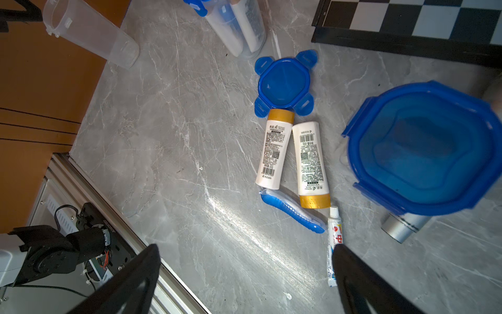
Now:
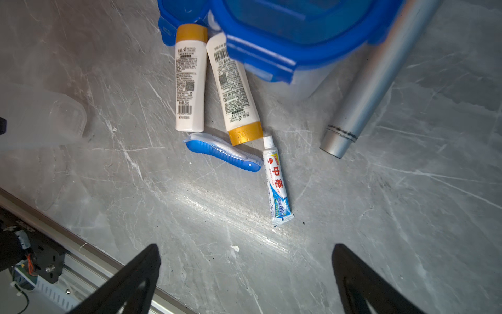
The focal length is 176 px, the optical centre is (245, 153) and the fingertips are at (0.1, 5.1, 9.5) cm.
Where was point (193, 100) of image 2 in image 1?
[276, 166]
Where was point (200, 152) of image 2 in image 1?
[271, 204]
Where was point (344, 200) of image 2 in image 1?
[399, 279]
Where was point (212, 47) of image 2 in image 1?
[299, 130]
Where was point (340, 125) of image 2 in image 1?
[405, 217]
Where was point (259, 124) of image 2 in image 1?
[329, 195]
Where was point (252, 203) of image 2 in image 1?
[310, 259]
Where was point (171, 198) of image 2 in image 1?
[237, 235]
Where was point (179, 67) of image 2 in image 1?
[269, 138]
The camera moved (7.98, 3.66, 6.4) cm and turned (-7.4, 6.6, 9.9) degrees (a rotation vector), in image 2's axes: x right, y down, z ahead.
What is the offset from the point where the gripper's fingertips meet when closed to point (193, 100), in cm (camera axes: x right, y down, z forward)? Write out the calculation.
In image 1: (276, 166)
Lens distortion: small
Without the rotation = (276, 166) rotated by (7.4, -6.6, -9.9) degrees = (255, 140)
Parallax in x = 255 - 193 = 62 px
Pixels from centre = 255 - 245 = 10 px
Depth = (focal length * move right - pixels from centre * move ahead) / parallax = (176 * 7.98 - 10 * 6.4) / 62 = (1404.48 - 64) / 62 = 1340.48 / 62 = 21.6 cm
Right of the camera: about -6.4 cm
Down from the camera: about -6.0 cm
Offset = (right, down, depth) - fingertips = (-6.4, -6.0, 21.6) - (0.1, 5.1, 9.5) = (-6.5, -11.1, 12.1) cm
Between the fingers? no
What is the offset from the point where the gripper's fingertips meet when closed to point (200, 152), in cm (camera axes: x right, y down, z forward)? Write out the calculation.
In image 1: (271, 204)
Lens distortion: small
Without the rotation = (271, 204) rotated by (7.4, -6.6, -9.9) degrees = (256, 176)
Parallax in x = 256 - 200 = 56 px
Pixels from centre = 256 - 245 = 11 px
Depth = (focal length * move right - pixels from centre * move ahead) / parallax = (176 * 7.98 - 11 * 6.4) / 56 = (1404.48 - 70.4) / 56 = 1334.08 / 56 = 23.8 cm
Right of the camera = (x - centre x) * depth / focal length = (200 - 245) * 23.8 / 176 = -6.1 cm
Down from the camera = (y - centre y) * depth / focal length = (152 - 153) * 23.8 / 176 = -0.1 cm
Offset = (right, down, depth) - fingertips = (-6.1, -0.1, 23.8) - (0.1, 5.1, 9.5) = (-6.2, -5.2, 14.3) cm
Between the fingers? no
